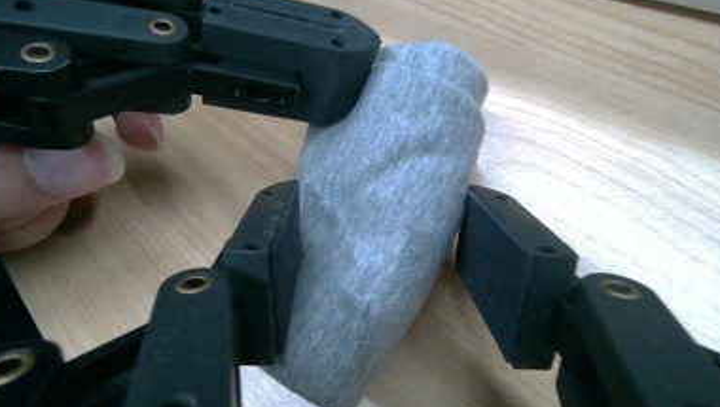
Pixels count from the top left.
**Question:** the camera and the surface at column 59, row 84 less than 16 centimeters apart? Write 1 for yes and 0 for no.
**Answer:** 1

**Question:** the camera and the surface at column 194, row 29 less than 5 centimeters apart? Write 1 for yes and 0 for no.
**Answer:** 0

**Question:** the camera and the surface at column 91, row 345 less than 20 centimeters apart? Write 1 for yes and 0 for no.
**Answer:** 1

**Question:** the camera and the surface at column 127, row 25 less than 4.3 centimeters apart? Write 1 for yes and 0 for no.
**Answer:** 0

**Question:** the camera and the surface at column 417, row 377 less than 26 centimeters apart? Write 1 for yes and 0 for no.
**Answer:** 1

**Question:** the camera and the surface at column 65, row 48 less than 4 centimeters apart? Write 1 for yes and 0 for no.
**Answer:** 0

